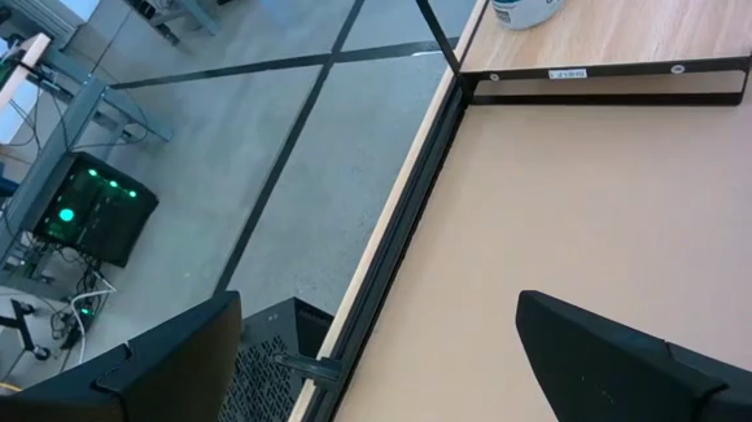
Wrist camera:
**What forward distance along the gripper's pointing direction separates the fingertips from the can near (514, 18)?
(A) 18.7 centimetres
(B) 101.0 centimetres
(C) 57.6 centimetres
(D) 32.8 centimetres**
(D)

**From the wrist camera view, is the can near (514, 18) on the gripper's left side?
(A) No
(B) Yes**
(A)

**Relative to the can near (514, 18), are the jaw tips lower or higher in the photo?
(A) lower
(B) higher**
(A)

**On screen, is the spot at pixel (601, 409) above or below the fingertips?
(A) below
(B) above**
(A)

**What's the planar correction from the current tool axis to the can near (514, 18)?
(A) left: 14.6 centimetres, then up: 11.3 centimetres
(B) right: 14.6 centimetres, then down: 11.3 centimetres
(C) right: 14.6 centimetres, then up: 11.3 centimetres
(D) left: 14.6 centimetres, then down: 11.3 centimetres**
(C)

